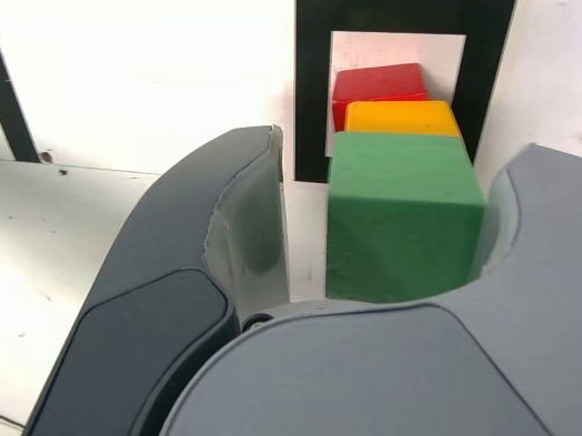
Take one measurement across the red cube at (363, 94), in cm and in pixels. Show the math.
Physical span ≈ 4.2 cm
Edges: (332, 103), (422, 79)
Span in the image = sqrt((422 - 332)^2 + (103 - 79)^2) = 93 px
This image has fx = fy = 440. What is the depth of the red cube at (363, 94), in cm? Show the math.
Distance from the camera = focal length * physical span / span in the image = 440 * 4.2 / 93 = 19.9 cm
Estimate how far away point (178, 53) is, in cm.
22.8
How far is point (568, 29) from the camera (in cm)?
19.0
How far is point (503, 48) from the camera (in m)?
0.20
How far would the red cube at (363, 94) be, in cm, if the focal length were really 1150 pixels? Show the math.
Distance from the camera = focal length * physical span / span in the image = 1150 * 4.2 / 93 = 51.9 cm
